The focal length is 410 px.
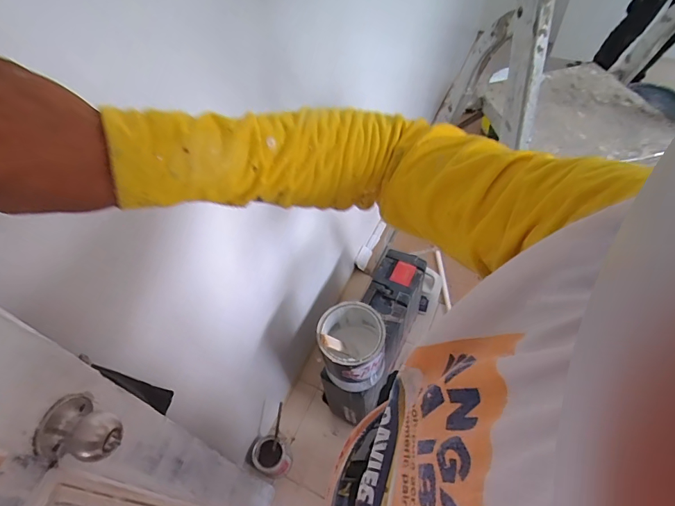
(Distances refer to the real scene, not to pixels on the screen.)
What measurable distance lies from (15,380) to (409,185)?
40.5 cm

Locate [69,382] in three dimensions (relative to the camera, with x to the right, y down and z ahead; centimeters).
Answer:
(-29.4, 14.2, 44.6)

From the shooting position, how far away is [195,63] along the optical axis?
1.086m

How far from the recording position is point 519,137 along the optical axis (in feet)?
1.796

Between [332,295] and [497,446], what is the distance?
5.352 ft

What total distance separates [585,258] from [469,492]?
0.141 metres

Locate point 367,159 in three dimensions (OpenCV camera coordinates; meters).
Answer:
(0.025, -0.079, 0.343)

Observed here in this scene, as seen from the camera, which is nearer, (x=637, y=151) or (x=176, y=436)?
(x=637, y=151)

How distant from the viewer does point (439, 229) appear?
0.321 metres

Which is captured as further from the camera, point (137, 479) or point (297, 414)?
point (297, 414)

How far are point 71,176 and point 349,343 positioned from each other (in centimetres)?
94.8

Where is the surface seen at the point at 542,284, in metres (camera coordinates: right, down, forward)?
(0.124, 0.019, 0.246)

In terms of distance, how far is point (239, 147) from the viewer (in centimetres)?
29.3

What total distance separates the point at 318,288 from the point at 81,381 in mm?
1369

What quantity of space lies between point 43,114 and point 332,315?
912 mm

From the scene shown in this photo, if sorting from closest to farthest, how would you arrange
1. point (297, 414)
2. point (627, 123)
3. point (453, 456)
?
1. point (453, 456)
2. point (627, 123)
3. point (297, 414)

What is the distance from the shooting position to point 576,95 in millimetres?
732

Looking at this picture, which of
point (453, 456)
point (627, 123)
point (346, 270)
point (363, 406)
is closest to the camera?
point (453, 456)

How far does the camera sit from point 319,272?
5.817 ft

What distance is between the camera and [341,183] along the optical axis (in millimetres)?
347

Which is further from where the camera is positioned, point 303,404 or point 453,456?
point 303,404

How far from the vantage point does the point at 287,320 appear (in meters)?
1.496

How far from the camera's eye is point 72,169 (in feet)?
0.777
